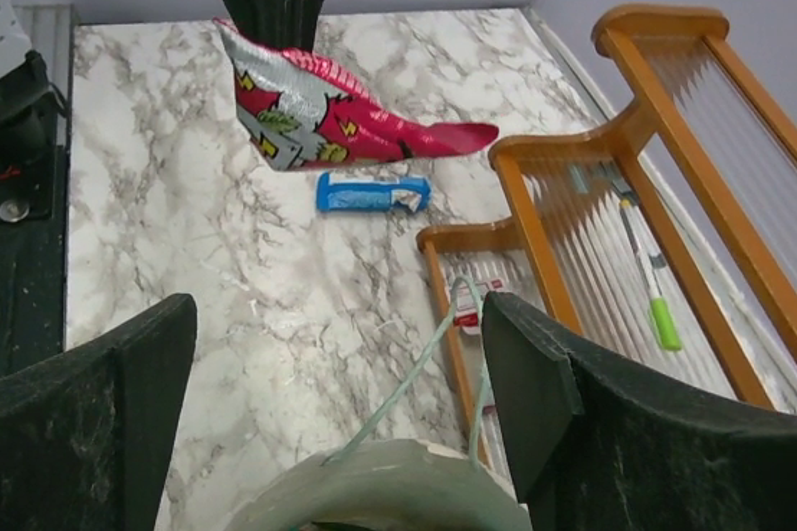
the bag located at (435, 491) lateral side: right
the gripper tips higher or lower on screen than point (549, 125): lower
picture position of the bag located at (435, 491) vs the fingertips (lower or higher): lower
